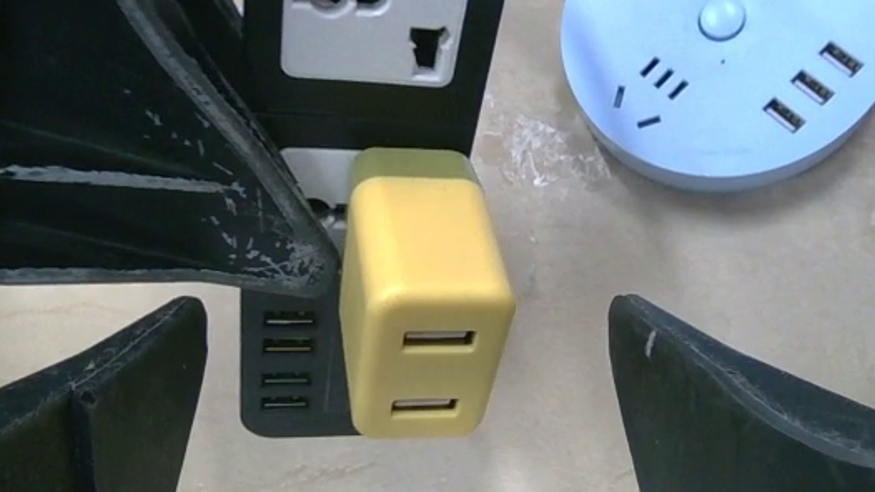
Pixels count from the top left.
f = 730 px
[request] The gripper is over the round outlet and must go to the yellow plug. Which way across the image should it move, left or right?
[reply] left
[request] Suppose the yellow plug is dragged straight away from the round outlet. Which way does it move in the camera's view, left or right?
[reply] left
[request] If you scatter-plot the objects' pixel coordinates on matplotlib's default y-up axes without inverting them, which of the yellow plug or the round outlet is plotted higher?
[reply] the yellow plug
[request] If fog creeps into the image from the bottom edge, which of the round outlet or the yellow plug is swallowed first?
[reply] the yellow plug
